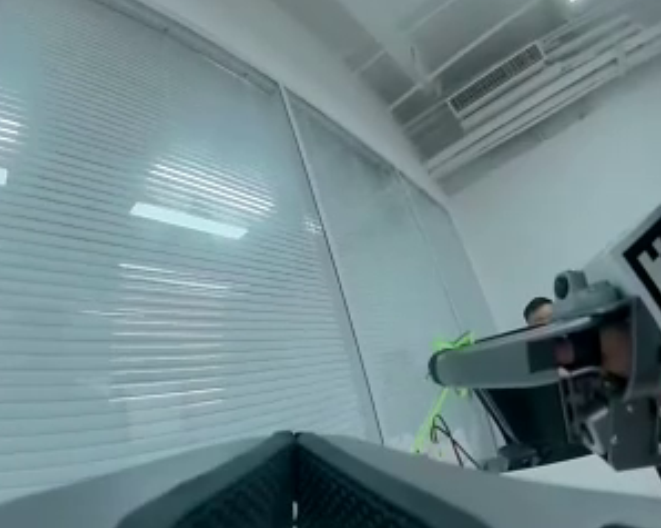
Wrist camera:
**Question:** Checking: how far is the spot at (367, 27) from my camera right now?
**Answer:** Its depth is about 2254 mm.

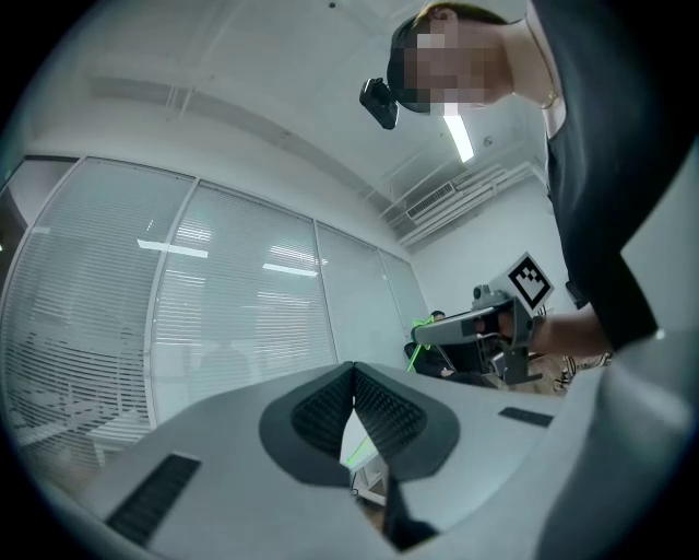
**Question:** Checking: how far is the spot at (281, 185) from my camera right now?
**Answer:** Its depth is about 1476 mm.

